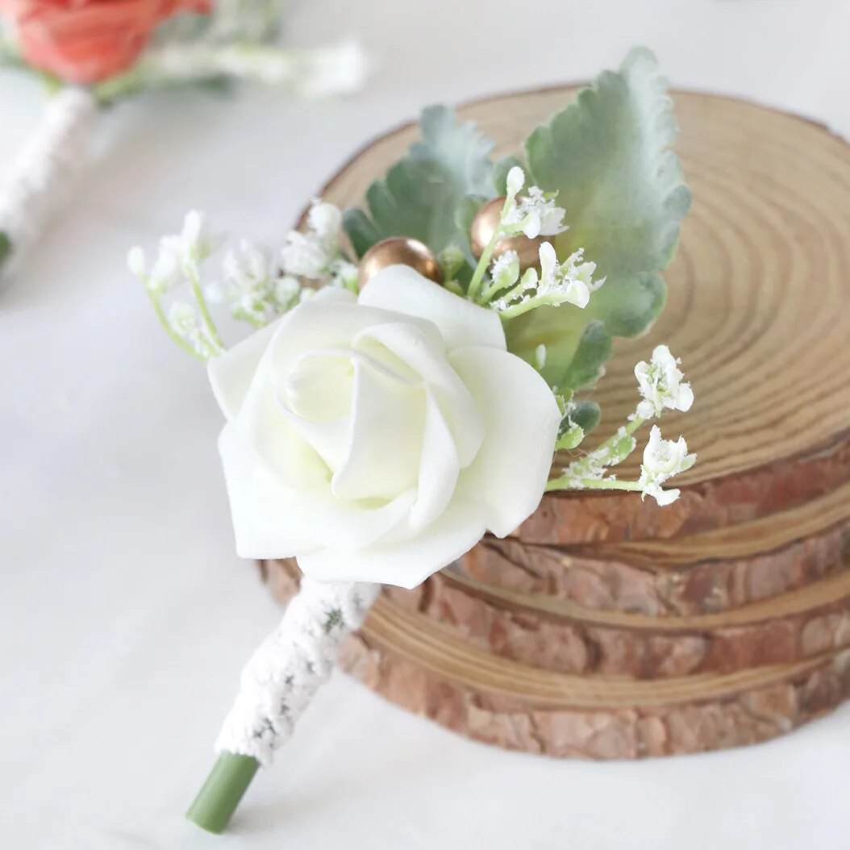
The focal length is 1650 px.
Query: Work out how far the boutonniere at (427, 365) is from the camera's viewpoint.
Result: Somewhere near 9.8 inches.
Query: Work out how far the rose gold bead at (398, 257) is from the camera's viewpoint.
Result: Somewhere near 11.3 inches.
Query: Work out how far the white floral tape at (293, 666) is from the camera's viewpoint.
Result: Somewhere near 11.2 inches.
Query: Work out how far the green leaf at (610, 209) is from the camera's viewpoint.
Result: Somewhere near 11.1 inches.
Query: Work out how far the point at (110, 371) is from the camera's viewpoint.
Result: Somewhere near 15.1 inches.
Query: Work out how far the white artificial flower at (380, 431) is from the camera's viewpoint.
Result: Somewhere near 9.8 inches.
